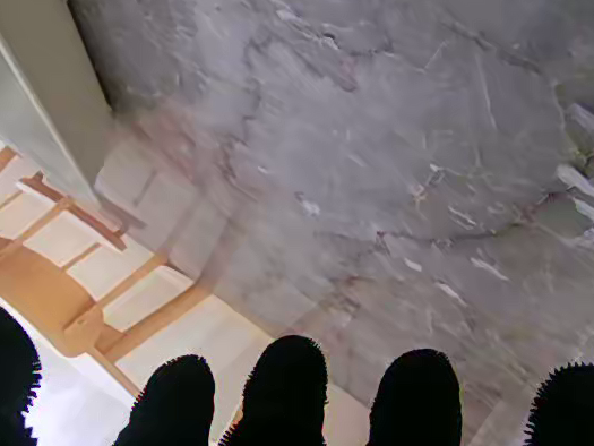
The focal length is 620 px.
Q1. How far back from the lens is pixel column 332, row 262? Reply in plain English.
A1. Around 29.4 centimetres.

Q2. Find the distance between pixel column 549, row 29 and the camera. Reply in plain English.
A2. The camera is 12.8 centimetres from pixel column 549, row 29.

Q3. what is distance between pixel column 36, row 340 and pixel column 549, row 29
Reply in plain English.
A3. I get 47.1 centimetres.

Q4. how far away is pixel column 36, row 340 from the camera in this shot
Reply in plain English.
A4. About 49.3 centimetres from the camera.

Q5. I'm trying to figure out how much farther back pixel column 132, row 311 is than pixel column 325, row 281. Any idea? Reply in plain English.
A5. 20.2 centimetres farther.

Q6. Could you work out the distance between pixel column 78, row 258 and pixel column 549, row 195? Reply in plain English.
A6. It comes to 47.9 centimetres.

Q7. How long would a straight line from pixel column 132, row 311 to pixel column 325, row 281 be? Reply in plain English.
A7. Somewhere around 26.0 centimetres.

